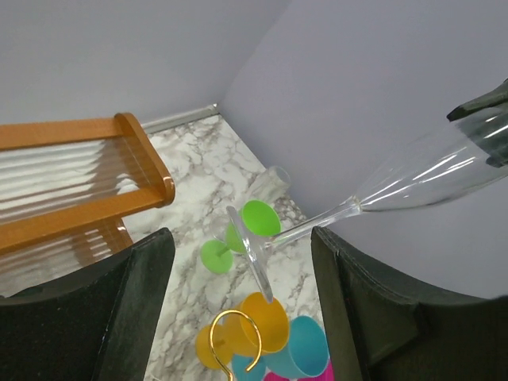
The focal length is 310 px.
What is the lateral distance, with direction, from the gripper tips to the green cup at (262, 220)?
20 mm right
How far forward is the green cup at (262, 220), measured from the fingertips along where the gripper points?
approx. 260 mm
